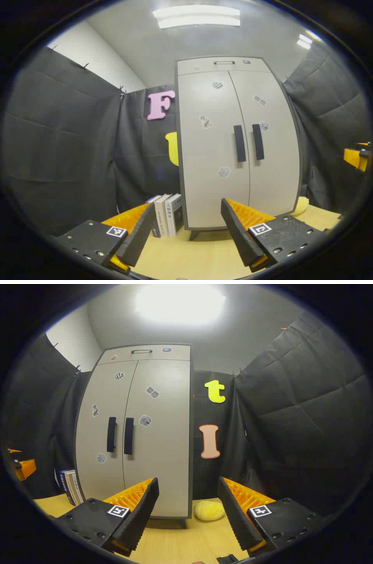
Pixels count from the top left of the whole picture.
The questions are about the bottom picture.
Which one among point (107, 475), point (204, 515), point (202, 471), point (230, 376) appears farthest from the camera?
point (230, 376)

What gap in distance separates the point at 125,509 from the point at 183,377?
0.534 m

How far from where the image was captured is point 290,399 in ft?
1.744

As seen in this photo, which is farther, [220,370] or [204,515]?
[220,370]

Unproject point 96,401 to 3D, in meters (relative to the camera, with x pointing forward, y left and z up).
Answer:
(0.439, 0.392, 0.113)

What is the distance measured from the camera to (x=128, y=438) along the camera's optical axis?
15.94 inches

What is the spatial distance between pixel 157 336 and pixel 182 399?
6.358 ft

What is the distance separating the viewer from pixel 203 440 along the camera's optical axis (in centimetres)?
106.1

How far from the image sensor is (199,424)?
3.592 feet

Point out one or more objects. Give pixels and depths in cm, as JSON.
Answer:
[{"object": "yellow sponge", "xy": [209, 510], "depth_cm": 52.4}]

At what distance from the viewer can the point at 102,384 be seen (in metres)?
0.459

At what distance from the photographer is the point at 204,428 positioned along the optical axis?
1087 millimetres

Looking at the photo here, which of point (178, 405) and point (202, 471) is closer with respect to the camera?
point (178, 405)

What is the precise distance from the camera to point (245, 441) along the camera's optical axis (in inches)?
39.32

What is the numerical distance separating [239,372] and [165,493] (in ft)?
5.114

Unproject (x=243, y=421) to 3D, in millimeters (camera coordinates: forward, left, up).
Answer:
(1048, -513, 28)

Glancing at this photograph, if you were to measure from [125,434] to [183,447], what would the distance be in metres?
0.213

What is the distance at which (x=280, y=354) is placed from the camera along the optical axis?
55.8 centimetres
